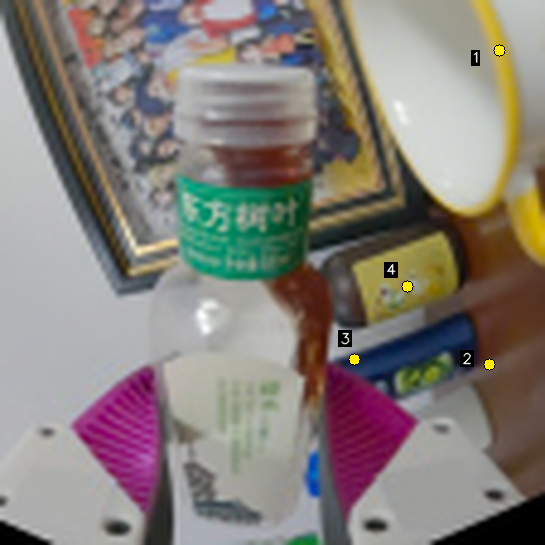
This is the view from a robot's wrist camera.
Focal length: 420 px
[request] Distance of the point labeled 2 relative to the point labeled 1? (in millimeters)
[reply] 357
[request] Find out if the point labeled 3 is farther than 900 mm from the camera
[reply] no
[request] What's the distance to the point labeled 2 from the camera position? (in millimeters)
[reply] 359
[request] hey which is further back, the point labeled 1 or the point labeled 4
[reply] point labeled 4
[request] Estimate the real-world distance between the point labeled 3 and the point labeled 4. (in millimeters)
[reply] 92
